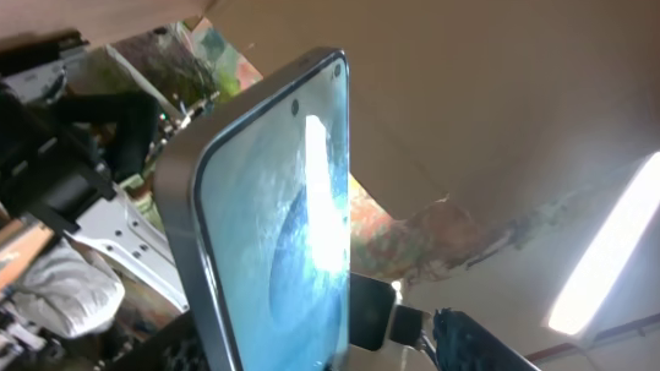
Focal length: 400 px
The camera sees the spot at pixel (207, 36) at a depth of 2.28 metres.
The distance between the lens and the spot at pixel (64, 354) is 3.01 metres.
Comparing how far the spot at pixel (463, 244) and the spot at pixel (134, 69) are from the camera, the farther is the spot at pixel (463, 244).
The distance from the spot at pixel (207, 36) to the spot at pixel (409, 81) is 1.83 metres.
